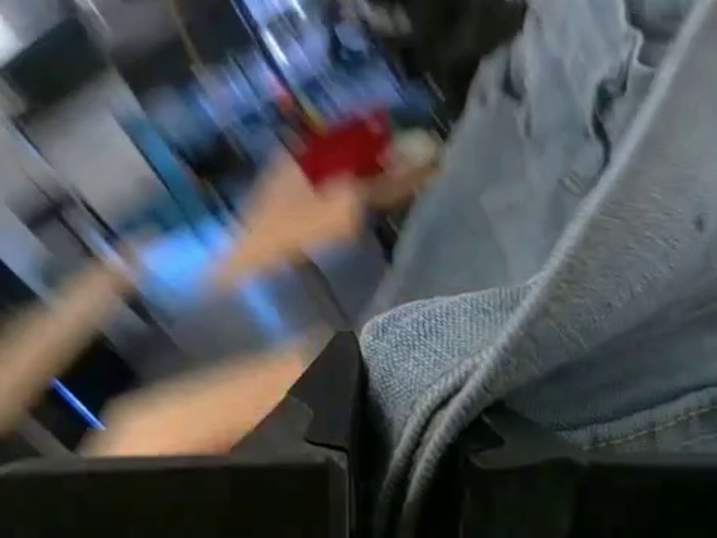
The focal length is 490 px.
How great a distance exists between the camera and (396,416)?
76mm

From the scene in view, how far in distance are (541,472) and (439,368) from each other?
1.48 inches

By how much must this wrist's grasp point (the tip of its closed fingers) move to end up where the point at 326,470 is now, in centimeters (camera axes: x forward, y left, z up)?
(-7.5, 0.6, 0.6)

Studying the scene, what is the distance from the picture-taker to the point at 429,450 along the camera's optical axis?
6.7cm

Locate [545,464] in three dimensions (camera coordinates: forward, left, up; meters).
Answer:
(0.040, -0.015, -0.016)

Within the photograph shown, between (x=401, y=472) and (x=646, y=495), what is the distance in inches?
1.56

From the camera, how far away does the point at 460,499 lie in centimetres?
6.0

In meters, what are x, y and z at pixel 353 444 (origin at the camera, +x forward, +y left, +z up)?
(0.063, 0.001, -0.023)

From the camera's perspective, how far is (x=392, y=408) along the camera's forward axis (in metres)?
0.079

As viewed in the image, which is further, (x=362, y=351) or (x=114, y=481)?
(x=362, y=351)

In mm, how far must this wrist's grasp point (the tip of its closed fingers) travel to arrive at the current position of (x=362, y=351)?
19

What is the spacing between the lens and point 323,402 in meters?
0.071

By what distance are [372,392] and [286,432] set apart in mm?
25

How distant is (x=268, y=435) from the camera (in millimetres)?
62

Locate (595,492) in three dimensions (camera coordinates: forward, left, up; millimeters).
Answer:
(36, -17, -16)

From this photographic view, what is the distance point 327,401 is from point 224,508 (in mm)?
37

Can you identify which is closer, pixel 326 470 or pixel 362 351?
pixel 326 470

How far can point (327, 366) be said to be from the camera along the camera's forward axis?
86 mm

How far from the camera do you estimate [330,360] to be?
8.9 cm

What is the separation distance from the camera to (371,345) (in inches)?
3.45

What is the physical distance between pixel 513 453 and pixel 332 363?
37 mm
